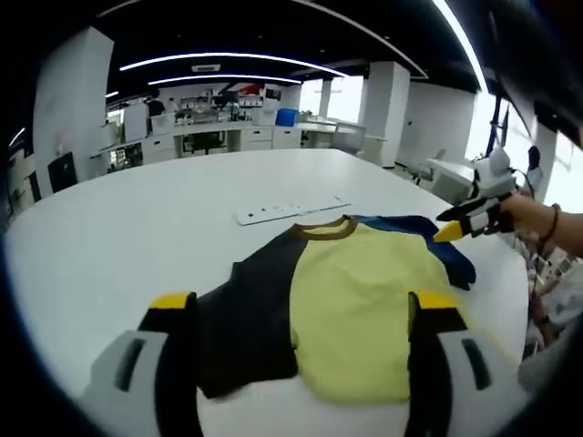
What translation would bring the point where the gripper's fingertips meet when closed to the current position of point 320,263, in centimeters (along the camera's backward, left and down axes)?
(-16.1, -3.3, 2.6)

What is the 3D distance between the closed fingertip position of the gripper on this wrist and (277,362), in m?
0.106

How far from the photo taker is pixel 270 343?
162 mm

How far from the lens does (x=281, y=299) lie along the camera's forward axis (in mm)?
222

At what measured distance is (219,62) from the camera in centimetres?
416.5

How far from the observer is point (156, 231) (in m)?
0.301

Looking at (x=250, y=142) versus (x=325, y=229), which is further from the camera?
(x=250, y=142)

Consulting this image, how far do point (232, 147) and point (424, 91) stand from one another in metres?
4.911

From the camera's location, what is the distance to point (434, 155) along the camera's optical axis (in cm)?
379.8

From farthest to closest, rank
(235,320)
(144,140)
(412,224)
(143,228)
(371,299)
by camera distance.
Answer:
(144,140) > (412,224) > (143,228) > (371,299) > (235,320)

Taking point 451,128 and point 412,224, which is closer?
point 412,224

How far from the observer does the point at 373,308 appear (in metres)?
0.217

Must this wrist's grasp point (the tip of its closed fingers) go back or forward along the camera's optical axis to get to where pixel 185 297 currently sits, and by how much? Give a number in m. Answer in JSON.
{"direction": "back", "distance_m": 0.041}

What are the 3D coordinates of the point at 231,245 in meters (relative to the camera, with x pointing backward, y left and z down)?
(-0.307, 0.115, 0.053)

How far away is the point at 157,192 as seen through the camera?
0.439 meters

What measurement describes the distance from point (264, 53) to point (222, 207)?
17.916ft

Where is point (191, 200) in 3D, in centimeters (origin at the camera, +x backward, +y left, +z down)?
(-41.9, 26.7, -3.2)

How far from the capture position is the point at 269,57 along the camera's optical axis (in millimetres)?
3904

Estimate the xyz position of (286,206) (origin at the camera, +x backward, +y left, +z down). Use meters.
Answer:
(-0.444, 0.031, -0.017)

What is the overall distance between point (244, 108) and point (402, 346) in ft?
19.115

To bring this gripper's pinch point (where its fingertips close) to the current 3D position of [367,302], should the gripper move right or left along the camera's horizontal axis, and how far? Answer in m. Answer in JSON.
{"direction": "right", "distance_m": 0.092}

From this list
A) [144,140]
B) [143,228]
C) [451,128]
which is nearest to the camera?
[143,228]

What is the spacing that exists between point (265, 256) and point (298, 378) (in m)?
0.188

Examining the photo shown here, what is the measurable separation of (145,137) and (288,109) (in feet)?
6.060

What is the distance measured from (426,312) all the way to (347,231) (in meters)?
0.299

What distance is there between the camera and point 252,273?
0.254 m

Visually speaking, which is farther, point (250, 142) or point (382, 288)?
point (250, 142)
